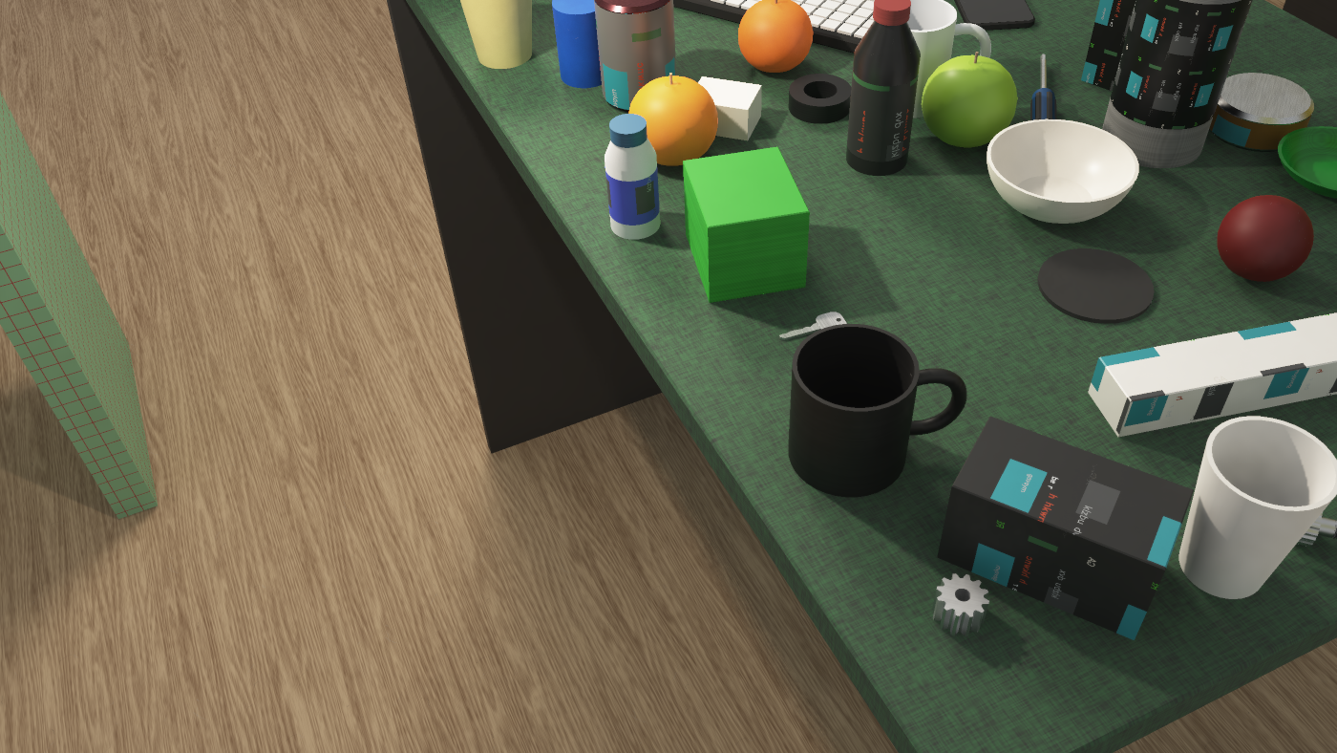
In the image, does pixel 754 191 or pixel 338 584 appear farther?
pixel 338 584

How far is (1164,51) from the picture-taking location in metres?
0.946

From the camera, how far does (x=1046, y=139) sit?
100.6cm

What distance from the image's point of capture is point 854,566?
727 mm

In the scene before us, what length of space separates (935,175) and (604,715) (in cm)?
97.0

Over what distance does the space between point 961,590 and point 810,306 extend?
11.49 inches

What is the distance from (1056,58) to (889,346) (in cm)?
55.5

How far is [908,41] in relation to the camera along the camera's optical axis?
3.116 feet

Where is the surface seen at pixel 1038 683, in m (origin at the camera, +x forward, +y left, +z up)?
(0.663, -0.214, -0.178)

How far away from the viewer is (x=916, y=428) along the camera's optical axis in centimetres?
77.7

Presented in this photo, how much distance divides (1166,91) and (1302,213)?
0.546 ft

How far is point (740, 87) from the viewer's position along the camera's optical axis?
107.9 cm

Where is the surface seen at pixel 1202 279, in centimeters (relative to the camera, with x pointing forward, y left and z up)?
(90.8, -42.4, 7.7)

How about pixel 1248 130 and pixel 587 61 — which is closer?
pixel 1248 130

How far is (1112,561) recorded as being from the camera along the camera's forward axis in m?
0.647

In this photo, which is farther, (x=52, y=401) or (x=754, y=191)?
(x=52, y=401)

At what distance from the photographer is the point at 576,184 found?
1036 millimetres
